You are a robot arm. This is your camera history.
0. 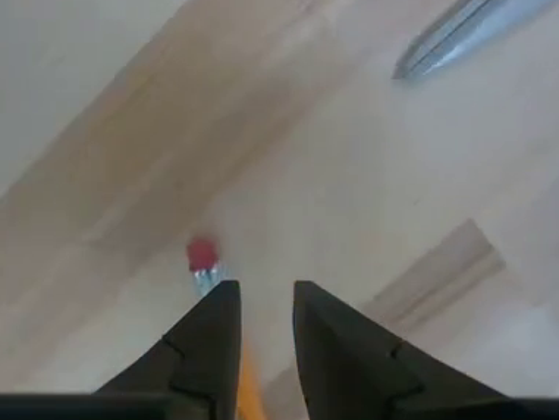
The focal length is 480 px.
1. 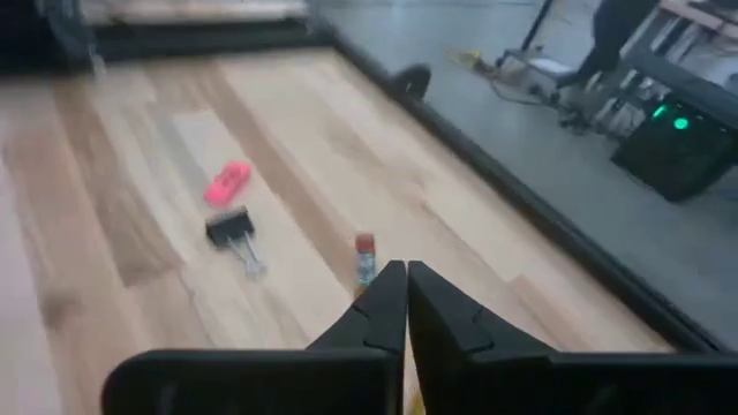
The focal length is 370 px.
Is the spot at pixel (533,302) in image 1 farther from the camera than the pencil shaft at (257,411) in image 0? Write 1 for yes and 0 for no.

1

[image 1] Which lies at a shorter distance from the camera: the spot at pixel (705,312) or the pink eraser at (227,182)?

pink eraser at (227,182)

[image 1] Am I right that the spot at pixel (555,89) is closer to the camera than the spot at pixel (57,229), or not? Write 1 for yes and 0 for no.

0

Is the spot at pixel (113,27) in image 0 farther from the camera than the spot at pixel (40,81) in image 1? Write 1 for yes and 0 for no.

0

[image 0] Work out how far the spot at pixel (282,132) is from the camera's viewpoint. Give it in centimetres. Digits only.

11.0

